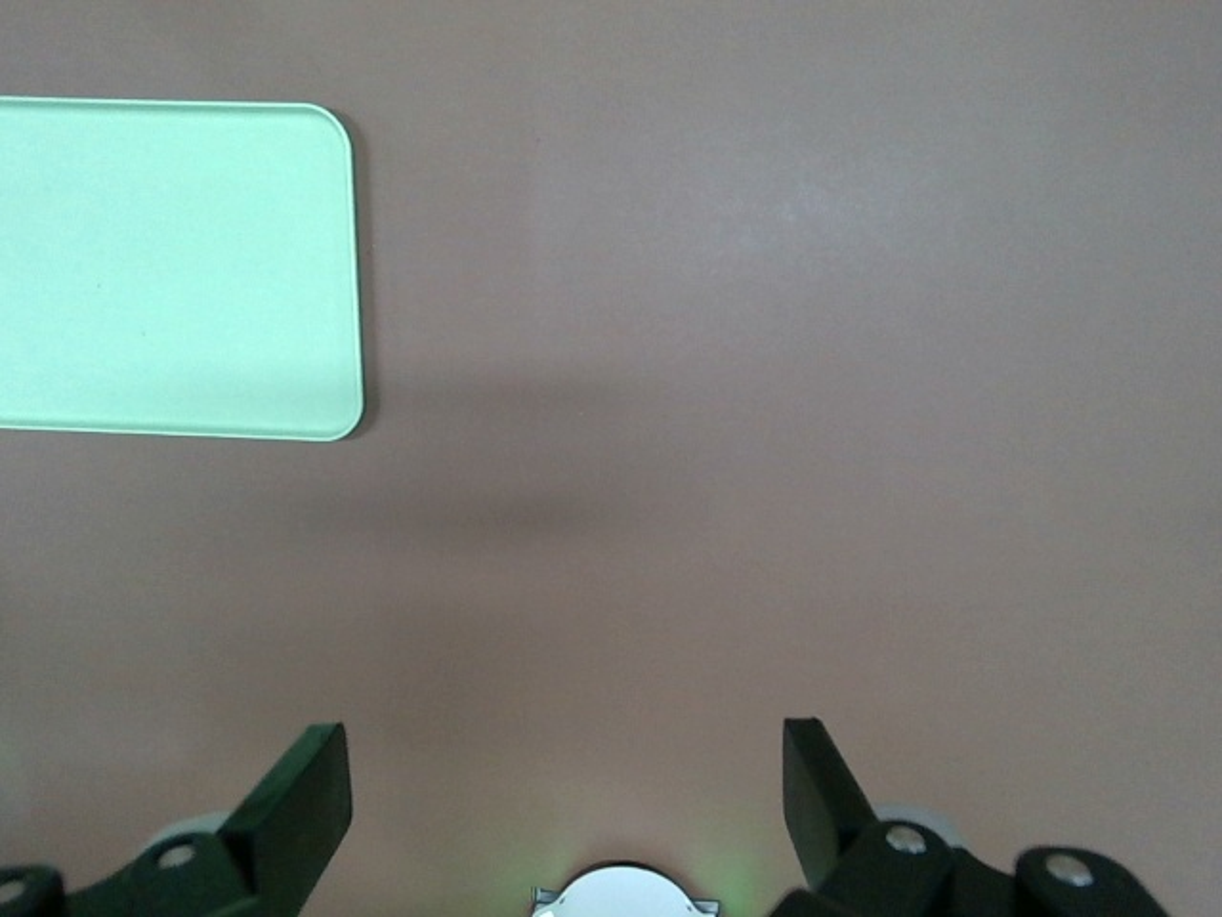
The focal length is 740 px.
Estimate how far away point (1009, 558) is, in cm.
62.6
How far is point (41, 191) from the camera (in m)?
0.594
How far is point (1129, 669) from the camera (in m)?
0.643
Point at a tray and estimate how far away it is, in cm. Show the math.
Pixel: (172, 268)
Opposite edges: (182, 102), (182, 434)
Size in the image = 434 - 102 = 332 px
Actual size ~ 26.8 cm
Distance from the camera = focal length * actual size / size in the image = 740 * 26.8 / 332 = 59.7 cm
